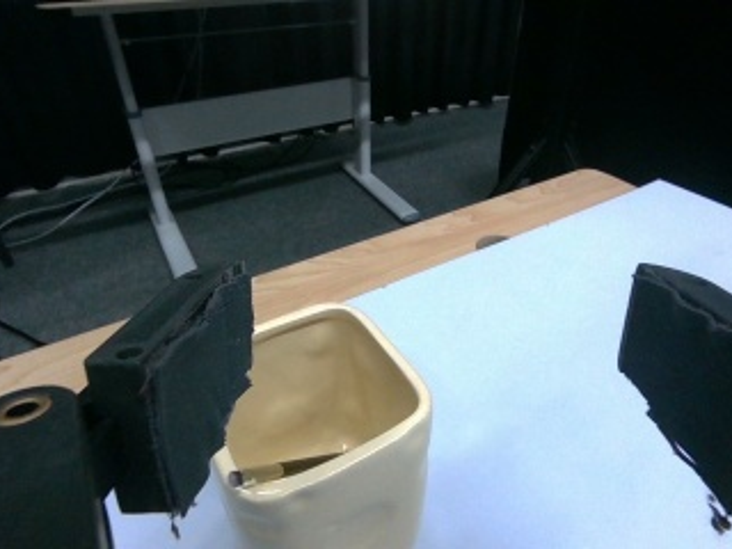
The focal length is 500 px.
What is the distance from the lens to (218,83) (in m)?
1.83

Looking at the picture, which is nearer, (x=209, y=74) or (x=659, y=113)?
(x=659, y=113)

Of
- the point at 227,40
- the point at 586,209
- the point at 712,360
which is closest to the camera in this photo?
the point at 712,360

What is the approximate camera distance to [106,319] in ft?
4.44

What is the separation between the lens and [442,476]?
0.928 feet

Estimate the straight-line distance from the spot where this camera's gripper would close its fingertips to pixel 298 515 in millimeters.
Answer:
101

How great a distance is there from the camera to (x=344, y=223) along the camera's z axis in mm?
1690

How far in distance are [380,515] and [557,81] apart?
57.80 inches

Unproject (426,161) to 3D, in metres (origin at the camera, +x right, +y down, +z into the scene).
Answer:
(0.258, -0.476, 2.079)

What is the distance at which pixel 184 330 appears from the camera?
0.08 metres

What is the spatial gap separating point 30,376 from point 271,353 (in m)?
0.25

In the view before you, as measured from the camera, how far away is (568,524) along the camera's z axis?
25.9 cm

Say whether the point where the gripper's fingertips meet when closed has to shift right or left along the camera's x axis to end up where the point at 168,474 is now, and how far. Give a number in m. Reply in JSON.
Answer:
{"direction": "left", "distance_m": 0.043}

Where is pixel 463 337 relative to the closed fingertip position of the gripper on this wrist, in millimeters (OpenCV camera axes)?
(59, 40, 262)

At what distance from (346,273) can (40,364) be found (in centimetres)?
25.4

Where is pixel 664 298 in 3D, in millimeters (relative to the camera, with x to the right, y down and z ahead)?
(52, 4, 84)

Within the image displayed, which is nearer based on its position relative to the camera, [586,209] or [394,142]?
[586,209]

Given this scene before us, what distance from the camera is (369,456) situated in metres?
0.17

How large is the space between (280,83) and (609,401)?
1.88 metres

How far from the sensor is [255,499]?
161mm

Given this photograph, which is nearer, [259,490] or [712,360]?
[712,360]

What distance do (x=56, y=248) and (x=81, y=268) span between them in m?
0.17

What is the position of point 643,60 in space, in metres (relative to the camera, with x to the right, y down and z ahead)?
(0.673, -0.517, 1.159)

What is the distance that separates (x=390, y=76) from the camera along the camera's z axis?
2260mm

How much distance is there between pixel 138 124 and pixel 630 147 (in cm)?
136.8

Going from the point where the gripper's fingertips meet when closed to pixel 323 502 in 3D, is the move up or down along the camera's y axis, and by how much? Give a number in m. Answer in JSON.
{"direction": "down", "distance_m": 0.071}

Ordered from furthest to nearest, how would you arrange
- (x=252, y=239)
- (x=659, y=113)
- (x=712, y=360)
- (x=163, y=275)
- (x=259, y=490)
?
(x=252, y=239) → (x=163, y=275) → (x=659, y=113) → (x=259, y=490) → (x=712, y=360)
